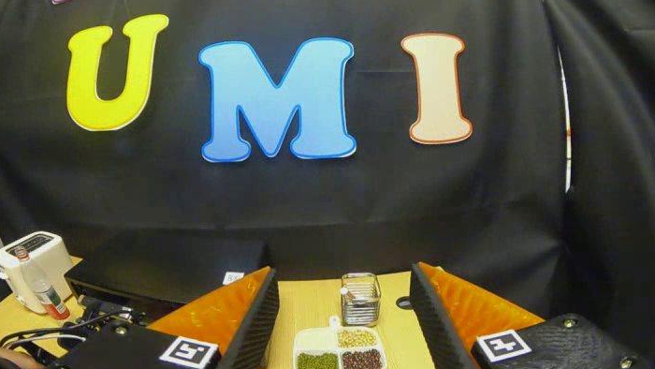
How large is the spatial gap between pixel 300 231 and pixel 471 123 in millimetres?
491

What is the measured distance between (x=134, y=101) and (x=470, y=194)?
846 millimetres

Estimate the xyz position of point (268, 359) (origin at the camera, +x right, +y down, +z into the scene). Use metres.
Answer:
(-0.108, 0.367, 0.454)

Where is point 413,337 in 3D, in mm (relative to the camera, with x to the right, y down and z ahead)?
(160, 344, 497)

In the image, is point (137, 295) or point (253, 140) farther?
point (253, 140)

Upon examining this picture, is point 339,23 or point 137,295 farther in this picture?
point 339,23

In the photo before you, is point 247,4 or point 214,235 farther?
point 214,235

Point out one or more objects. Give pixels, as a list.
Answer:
- small clear container (360,299)

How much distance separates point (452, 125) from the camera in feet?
2.07

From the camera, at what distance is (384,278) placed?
729 millimetres

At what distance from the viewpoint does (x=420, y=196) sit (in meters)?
0.68

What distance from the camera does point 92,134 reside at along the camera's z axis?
0.57 m

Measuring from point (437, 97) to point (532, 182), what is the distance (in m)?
0.37

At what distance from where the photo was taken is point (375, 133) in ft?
2.06

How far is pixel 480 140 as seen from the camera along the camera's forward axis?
2.123ft

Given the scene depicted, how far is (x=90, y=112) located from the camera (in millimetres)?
551

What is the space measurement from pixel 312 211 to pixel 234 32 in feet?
1.57

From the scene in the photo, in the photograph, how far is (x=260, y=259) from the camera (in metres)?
0.52
